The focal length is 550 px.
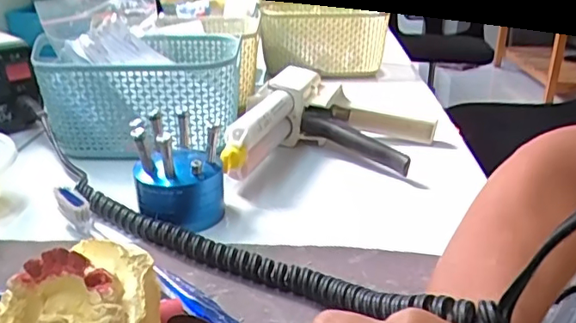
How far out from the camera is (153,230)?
0.339 metres

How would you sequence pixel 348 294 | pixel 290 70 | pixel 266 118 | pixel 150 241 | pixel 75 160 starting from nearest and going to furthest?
pixel 348 294 → pixel 150 241 → pixel 266 118 → pixel 75 160 → pixel 290 70

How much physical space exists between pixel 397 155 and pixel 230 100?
0.472 ft

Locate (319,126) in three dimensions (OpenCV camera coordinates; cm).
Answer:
(2.7, -3.0, 46.6)

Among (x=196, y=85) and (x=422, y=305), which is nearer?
(x=422, y=305)

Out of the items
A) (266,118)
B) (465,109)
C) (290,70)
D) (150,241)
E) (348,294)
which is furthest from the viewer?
(465,109)

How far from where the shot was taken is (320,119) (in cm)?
46.6

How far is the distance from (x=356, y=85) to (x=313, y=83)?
21.1 cm

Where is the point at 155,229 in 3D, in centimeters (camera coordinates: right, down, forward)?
(-8.2, 4.2, 33.8)

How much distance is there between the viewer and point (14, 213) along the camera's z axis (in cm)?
38.6

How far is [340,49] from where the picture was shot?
66.0 cm

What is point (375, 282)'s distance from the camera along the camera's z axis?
1.013 ft

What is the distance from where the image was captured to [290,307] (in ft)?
0.940

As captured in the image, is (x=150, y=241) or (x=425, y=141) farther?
(x=425, y=141)

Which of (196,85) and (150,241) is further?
(196,85)

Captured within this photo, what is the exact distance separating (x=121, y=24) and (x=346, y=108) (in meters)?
0.215

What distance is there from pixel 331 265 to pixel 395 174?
5.23 inches

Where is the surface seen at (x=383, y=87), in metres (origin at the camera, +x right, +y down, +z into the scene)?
(0.118, -0.091, 0.675)

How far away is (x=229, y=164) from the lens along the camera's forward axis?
38.7 centimetres

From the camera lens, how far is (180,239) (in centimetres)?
32.9

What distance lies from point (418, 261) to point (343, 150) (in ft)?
0.512

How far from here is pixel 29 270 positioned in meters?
0.192
